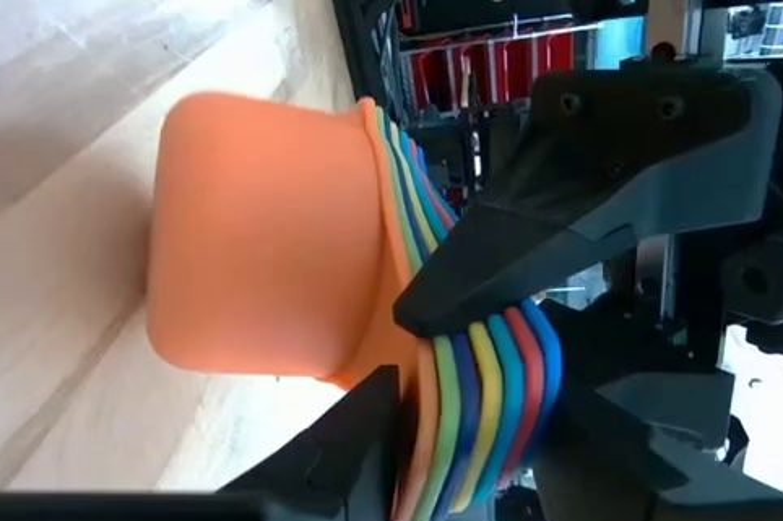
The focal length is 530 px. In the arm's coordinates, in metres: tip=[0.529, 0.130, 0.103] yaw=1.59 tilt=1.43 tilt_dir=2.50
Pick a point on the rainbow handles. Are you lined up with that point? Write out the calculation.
Rainbow handles: at (476, 383)
Spot straight below the gripper: (50, 416)
Error right in the picture: about -0.019 m (measured parallel to the ground, though from here the point appears right of the landing spot)
Error up in the picture: about -0.008 m (measured parallel to the ground, though from here the point appears above the landing spot)
Picture right, in the arm's axes = (cos(yaw), sin(yaw)) = (cos(1.59), sin(1.59)) = (-0.019, 1.000)
Picture up, in the arm's axes = (-sin(yaw), cos(yaw)) = (-1.000, -0.019)
Move = error right * picture right + error up * picture up = -0.019 * (-0.019, 1.000) + (-0.008) * (-1.000, -0.019) = (0.008, -0.019) m
Target = tip + move = (0.529, 0.130) + (0.008, -0.019) = (0.537, 0.111) m
Length of the move = sqrt(0.008^2 + (-0.019)^2) = 0.021 m
Lined up (within 0.02 m)? 0.021 >= 0.02, so no
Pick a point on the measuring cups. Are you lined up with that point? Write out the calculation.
Measuring cups: at (265, 244)
Spot straight below the gripper: (50, 416)
Error right in the picture: about -0.015 m (measured parallel to the ground, though from here the point appears right of the landing spot)
Error up in the picture: about 0.031 m
Picture right, in the arm's axes = (cos(yaw), sin(yaw)) = (cos(1.59), sin(1.59)) = (-0.019, 1.000)
Picture up, in the arm's axes = (-sin(yaw), cos(yaw)) = (-1.000, -0.019)
Move = error right * picture right + error up * picture up = -0.015 * (-0.019, 1.000) + 0.031 * (-1.000, -0.019) = (-0.031, -0.016) m
Target = tip + move = (0.529, 0.130) + (-0.031, -0.016) = (0.498, 0.114) m
Length of the move = sqrt((-0.031)^2 + (-0.016)^2) = 0.035 m
Lined up (within 0.02 m)? 0.035 >= 0.02, so no
